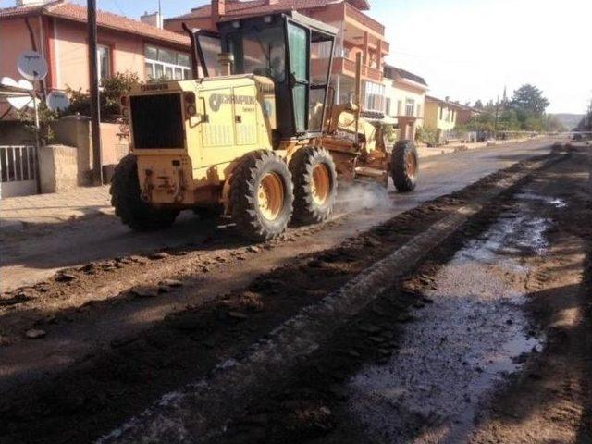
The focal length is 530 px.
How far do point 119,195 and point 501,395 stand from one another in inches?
232

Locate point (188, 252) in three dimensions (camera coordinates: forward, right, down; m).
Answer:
(6.68, -1.36, 0.38)

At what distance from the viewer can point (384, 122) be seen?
472 inches

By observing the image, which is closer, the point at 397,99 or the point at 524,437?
the point at 524,437

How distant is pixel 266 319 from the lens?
175 inches

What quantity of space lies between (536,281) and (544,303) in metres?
0.72

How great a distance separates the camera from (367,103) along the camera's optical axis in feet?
122

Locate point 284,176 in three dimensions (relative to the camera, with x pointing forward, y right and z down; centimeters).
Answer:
(739, -16, -64)

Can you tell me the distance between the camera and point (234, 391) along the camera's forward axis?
10.9 feet

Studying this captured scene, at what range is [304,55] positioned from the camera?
843 centimetres

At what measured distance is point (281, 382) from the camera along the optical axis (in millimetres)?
3441

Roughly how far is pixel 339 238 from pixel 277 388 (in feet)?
14.5

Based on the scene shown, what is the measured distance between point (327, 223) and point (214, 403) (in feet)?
18.8

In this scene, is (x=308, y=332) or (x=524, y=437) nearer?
(x=524, y=437)

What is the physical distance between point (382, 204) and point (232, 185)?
181 inches

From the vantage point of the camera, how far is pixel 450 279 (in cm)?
571

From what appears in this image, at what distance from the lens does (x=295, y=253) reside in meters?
6.68

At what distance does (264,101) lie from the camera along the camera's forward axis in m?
7.81

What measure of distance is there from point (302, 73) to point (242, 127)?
67.1 inches

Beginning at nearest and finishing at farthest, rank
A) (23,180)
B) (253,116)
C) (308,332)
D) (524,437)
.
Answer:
(524,437), (308,332), (253,116), (23,180)

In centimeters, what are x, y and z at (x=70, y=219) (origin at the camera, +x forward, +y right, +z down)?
(927, -394, -4)

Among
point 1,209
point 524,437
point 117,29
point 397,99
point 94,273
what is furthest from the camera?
point 397,99

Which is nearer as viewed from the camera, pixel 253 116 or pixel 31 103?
pixel 253 116
